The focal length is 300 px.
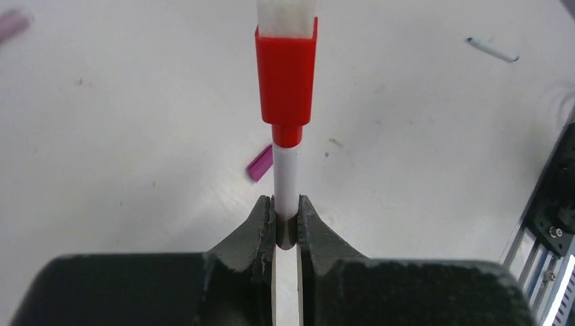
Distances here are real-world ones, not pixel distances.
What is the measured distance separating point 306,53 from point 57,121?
0.726 feet

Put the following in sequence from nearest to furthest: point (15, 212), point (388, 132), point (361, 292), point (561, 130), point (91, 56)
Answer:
point (361, 292) → point (15, 212) → point (91, 56) → point (388, 132) → point (561, 130)

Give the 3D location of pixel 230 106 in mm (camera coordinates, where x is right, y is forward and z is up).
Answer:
(-53, 254, 50)

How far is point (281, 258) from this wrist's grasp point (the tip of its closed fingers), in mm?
114

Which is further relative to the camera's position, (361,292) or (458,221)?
(458,221)

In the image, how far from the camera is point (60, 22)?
0.219 metres

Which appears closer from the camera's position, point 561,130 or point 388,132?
point 388,132

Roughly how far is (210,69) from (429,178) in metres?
0.248

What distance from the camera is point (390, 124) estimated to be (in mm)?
311

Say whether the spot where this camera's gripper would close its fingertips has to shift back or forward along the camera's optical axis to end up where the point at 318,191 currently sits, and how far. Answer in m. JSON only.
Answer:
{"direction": "forward", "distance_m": 0.119}

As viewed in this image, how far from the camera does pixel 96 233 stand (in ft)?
0.671

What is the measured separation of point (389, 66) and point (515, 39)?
24.1 cm

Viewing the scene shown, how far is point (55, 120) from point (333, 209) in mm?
228

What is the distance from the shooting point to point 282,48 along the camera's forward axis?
0.068 metres

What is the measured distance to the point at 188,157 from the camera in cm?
23.5

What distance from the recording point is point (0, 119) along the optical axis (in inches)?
7.76

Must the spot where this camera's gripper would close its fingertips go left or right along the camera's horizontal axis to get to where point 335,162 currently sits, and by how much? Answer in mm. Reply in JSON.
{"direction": "right", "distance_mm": 44}

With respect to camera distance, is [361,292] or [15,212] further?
[15,212]

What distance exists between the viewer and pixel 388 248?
11.17 inches

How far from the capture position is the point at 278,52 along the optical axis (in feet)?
0.224

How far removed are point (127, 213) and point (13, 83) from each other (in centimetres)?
11.8

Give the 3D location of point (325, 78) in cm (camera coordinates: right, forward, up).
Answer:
(3.3, 29.2, 8.6)

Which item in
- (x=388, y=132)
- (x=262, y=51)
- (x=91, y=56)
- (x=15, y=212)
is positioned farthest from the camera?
(x=388, y=132)

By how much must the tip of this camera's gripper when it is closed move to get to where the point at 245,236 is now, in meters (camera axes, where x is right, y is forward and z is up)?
(-0.013, -0.056, -0.004)

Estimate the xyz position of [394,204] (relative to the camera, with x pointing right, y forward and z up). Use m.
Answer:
(0.103, 0.295, -0.039)

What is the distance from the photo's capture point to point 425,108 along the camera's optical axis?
1.088 feet

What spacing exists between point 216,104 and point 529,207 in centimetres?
39.6
